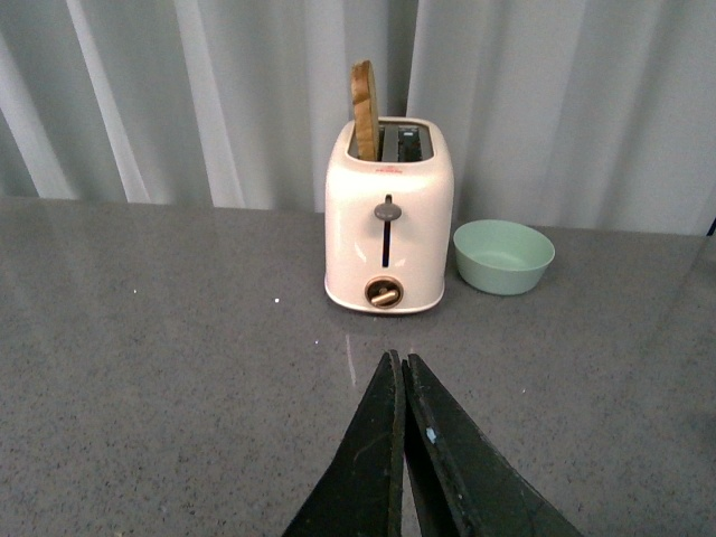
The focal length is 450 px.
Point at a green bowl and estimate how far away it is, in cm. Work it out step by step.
Location: (503, 256)
Edge pixels: (456, 254), (550, 261)
Span in the image = sqrt((550 - 456)**2 + (261 - 254)**2) = 94 px
Physical span ~ 11.3 cm
Distance = focal length * physical span / span in the image = 450 * 11.3 / 94 = 54.1 cm
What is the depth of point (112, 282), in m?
0.552
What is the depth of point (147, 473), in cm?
33.1
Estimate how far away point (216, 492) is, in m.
0.318
